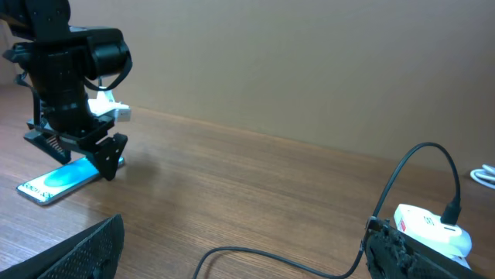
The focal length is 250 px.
**How much space is there between your fingertips and the phone at column 49, row 187?**
Looks like 16.0 inches.

